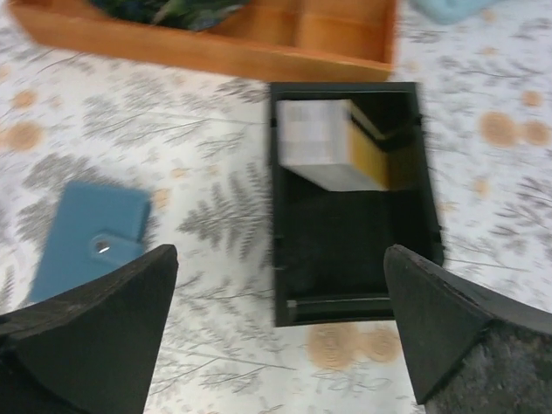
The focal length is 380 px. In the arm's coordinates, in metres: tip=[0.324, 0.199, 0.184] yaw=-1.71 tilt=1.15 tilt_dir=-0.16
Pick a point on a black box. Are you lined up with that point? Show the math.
Black box: pixel (336, 228)
Going straight down, the gripper lands at: (274, 281)
Gap right in the picture ≈ 0.056 m
Gap up in the picture ≈ 0.052 m
Picture right, in the arm's axes = (cos(yaw), sin(yaw)) = (cos(-1.71), sin(-1.71)) = (-0.139, -0.990)
Picture up, in the arm's axes = (-sin(yaw), cos(yaw)) = (0.990, -0.139)
Move = gap right × picture right + gap up × picture up = 0.056 × (-0.139, -0.990) + 0.052 × (0.990, -0.139) = (0.044, -0.063) m
Goal = tip + move = (0.324, 0.199) + (0.044, -0.063) = (0.368, 0.136) m
Distance to move = √(0.044² + (-0.063)²) = 0.077 m
Lined up (within 0.02 m)? 0.077 ≥ 0.02, so no
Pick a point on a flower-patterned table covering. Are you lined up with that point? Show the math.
Flower-patterned table covering: pixel (32, 116)
Going straight down, the gripper lands at: (274, 281)
Gap right in the picture ≈ -0.226 m
Gap up in the picture ≈ 0.156 m
Picture right, in the arm's axes = (cos(yaw), sin(yaw)) = (cos(-1.71), sin(-1.71)) = (-0.139, -0.990)
Picture up, in the arm's axes = (-sin(yaw), cos(yaw)) = (0.990, -0.139)
Move = gap right × picture right + gap up × picture up = -0.226 × (-0.139, -0.990) + 0.156 × (0.990, -0.139) = (0.186, 0.202) m
Goal = tip + move = (0.324, 0.199) + (0.186, 0.202) = (0.510, 0.401) m
Distance to move = √(0.186² + 0.202²) = 0.275 m
Lined up (within 0.02 m)? 0.275 ≥ 0.02, so no
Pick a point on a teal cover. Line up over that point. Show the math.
Teal cover: pixel (97, 231)
Going straight down, the gripper lands at: (274, 281)
Gap right in the picture ≈ -0.143 m
Gap up in the picture ≈ 0.044 m
Picture right, in the arm's axes = (cos(yaw), sin(yaw)) = (cos(-1.71), sin(-1.71)) = (-0.139, -0.990)
Picture up, in the arm's axes = (-sin(yaw), cos(yaw)) = (0.990, -0.139)
Move = gap right × picture right + gap up × picture up = -0.143 × (-0.139, -0.990) + 0.044 × (0.990, -0.139) = (0.063, 0.135) m
Goal = tip + move = (0.324, 0.199) + (0.063, 0.135) = (0.387, 0.334) m
Distance to move = √(0.063² + 0.135²) = 0.149 m
Already lined up (within 0.02 m)? 0.149 ≥ 0.02, so no
